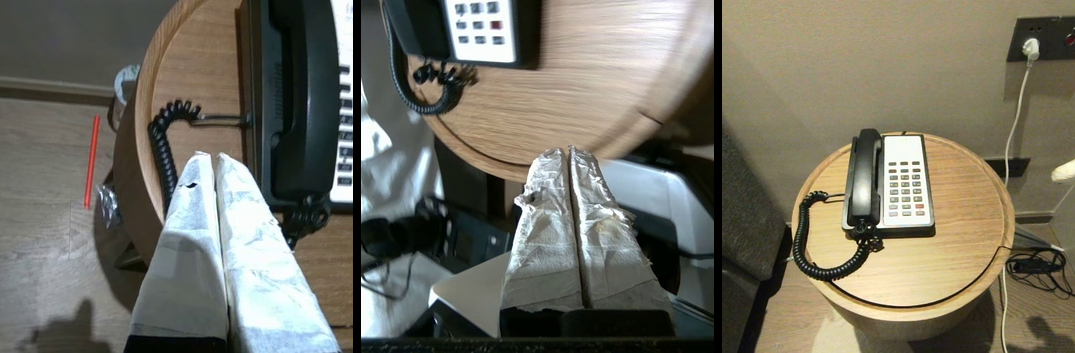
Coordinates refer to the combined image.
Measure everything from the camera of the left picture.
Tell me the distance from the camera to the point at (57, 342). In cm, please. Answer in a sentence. It's roughly 83.5 cm from the lens.
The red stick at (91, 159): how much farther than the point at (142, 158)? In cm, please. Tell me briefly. 60.9 cm, approximately.
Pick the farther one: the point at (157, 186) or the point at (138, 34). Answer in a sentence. I'd go with the point at (138, 34).
